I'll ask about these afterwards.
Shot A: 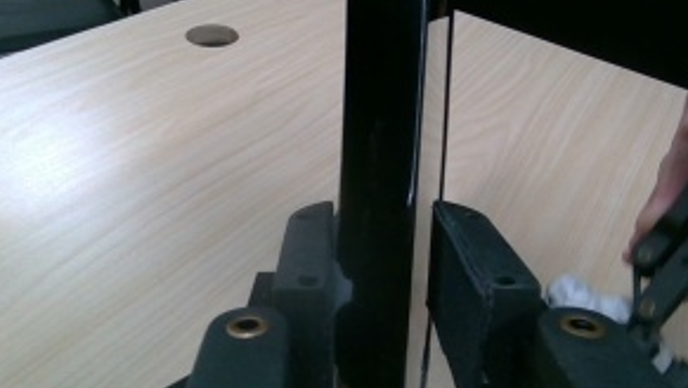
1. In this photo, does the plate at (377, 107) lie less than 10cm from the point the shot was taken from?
yes
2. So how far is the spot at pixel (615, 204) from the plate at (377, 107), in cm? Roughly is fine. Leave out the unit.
33
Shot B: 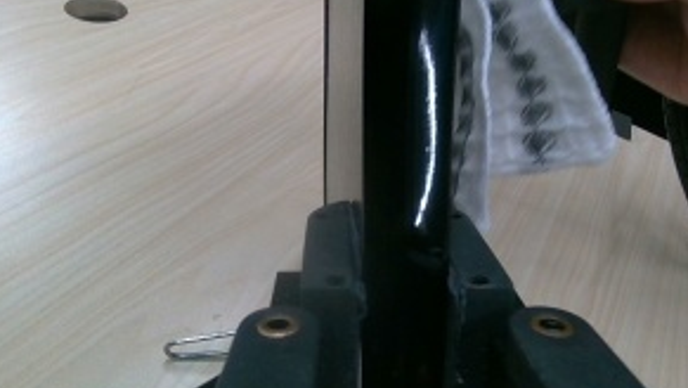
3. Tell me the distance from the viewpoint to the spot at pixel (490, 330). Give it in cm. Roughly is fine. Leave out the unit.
8
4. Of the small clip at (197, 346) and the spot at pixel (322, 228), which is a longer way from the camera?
small clip at (197, 346)
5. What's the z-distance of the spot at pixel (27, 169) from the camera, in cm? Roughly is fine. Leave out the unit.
29
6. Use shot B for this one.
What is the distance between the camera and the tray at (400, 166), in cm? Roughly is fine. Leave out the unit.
8
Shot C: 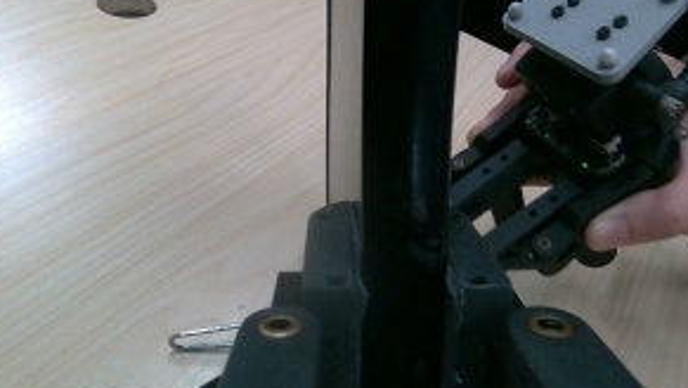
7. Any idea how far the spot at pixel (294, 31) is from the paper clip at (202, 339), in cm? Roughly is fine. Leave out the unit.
33
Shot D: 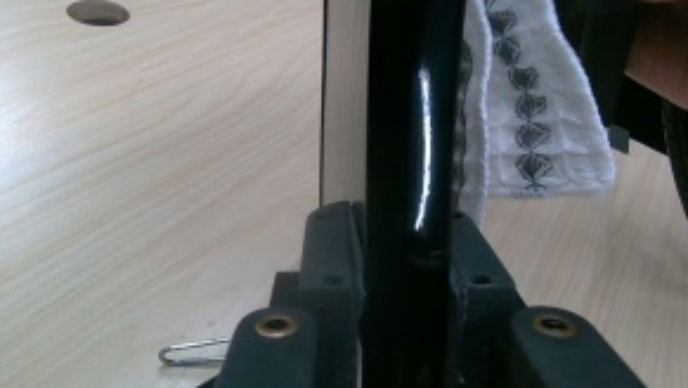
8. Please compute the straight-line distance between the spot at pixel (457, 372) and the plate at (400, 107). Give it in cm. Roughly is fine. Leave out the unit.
4
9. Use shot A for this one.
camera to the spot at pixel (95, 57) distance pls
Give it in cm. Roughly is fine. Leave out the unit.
43
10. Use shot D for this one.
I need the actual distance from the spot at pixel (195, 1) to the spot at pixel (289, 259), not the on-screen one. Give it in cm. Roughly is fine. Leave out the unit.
33
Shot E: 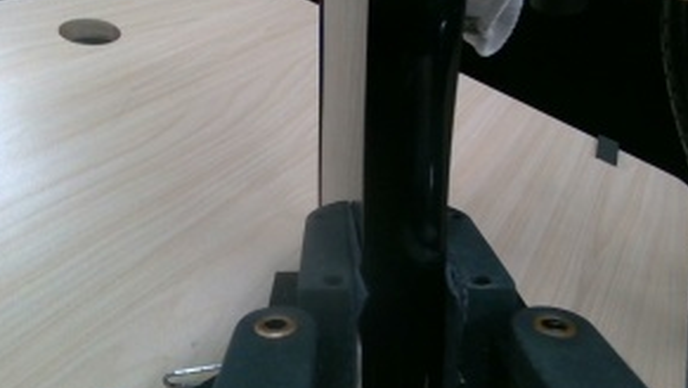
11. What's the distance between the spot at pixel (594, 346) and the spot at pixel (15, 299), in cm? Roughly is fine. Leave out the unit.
26
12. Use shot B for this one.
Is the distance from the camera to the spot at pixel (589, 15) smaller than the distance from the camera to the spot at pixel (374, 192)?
no
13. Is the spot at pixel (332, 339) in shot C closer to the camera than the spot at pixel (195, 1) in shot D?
yes
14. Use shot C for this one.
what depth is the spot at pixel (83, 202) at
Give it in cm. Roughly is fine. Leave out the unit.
28
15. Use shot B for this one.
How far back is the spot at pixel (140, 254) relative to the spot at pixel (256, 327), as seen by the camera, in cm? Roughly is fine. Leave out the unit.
19
